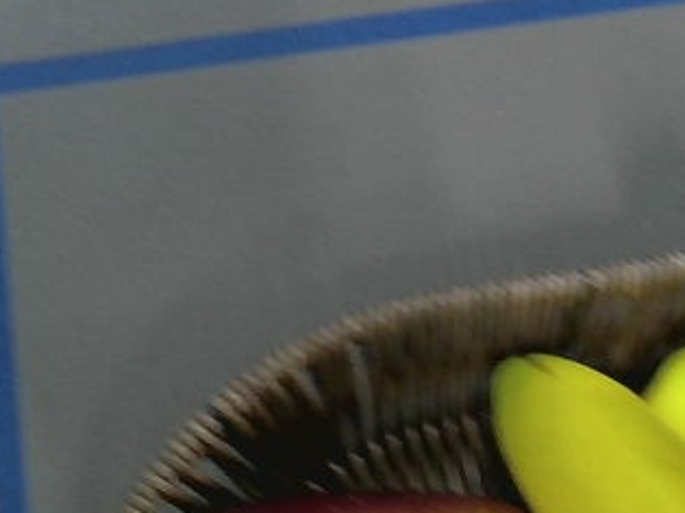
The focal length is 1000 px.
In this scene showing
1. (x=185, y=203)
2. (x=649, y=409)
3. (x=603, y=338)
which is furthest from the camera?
(x=185, y=203)

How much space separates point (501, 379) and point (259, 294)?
7.9 centimetres

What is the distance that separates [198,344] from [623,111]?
157 millimetres

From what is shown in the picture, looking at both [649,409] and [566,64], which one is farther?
[566,64]

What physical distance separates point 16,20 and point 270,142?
3.51 inches

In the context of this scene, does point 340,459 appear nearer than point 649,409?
No

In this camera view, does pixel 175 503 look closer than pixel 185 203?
Yes

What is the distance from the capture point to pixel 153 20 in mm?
313

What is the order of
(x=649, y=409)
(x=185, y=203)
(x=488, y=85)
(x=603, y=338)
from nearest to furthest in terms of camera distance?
(x=649, y=409), (x=603, y=338), (x=185, y=203), (x=488, y=85)

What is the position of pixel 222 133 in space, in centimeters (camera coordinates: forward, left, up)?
(31.2, 3.7, 3.9)

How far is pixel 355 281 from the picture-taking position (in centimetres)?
31.2

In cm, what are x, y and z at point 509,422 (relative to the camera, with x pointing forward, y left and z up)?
(25.8, -4.1, -4.2)

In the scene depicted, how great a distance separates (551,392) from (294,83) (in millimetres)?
127

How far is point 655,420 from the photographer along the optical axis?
248 millimetres

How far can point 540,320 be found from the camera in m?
0.280

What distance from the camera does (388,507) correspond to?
248 millimetres

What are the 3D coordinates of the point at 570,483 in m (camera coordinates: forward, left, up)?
(0.243, -0.053, -0.053)

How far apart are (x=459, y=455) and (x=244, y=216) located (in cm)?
9.5

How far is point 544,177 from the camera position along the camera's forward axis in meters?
0.328

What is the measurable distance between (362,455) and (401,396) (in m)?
0.021

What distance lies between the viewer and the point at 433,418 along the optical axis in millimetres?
292

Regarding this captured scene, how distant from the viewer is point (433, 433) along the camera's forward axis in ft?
0.960

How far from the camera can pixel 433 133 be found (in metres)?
0.324
